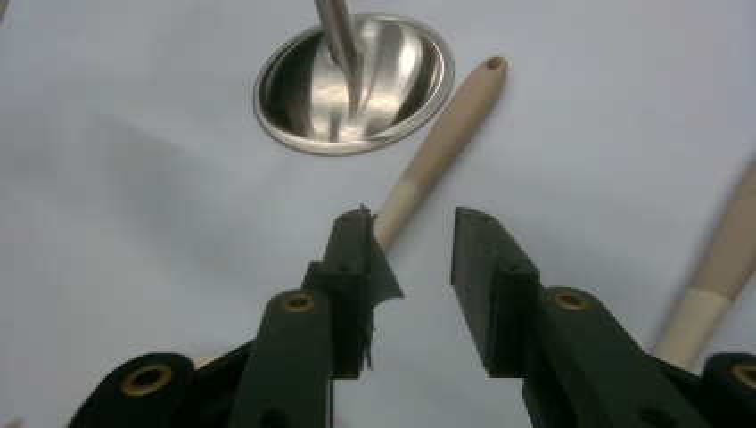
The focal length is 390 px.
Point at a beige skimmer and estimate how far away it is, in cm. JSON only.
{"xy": [443, 125], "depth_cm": 23.3}
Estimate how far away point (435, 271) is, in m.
0.203
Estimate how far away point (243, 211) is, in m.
0.241
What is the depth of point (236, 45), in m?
0.329
